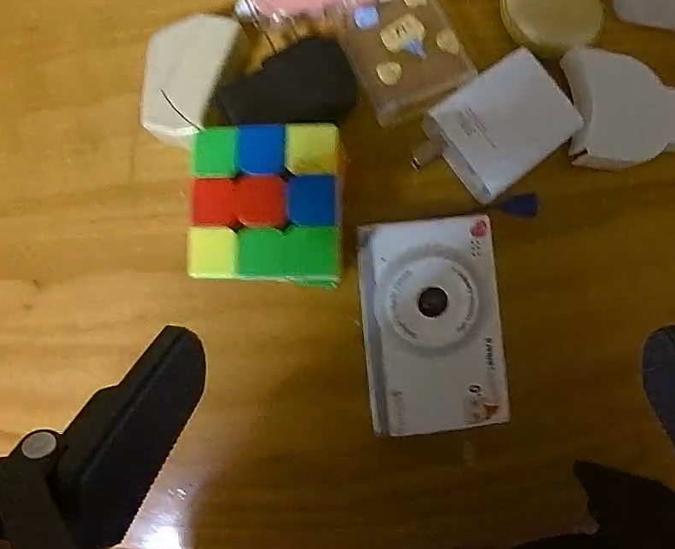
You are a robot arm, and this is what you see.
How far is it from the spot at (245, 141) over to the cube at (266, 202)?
That's roughly 0.031 m.
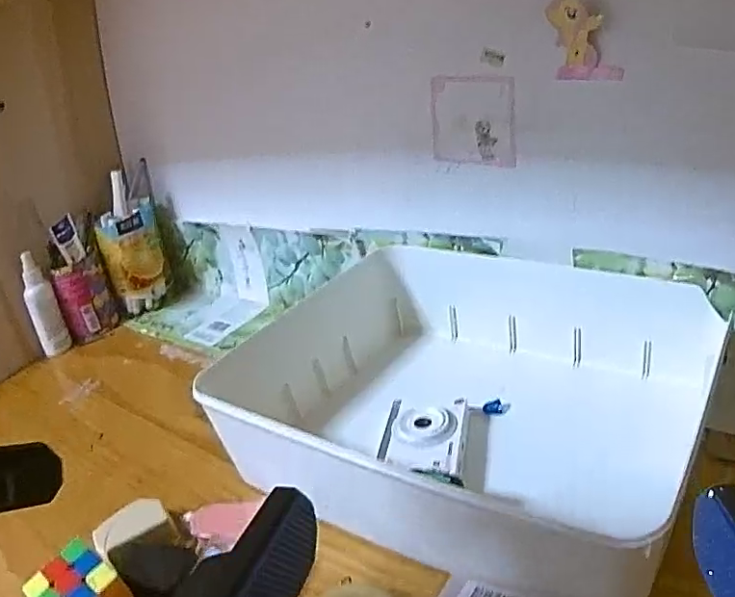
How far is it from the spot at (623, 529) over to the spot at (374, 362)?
That's roughly 0.279 m.
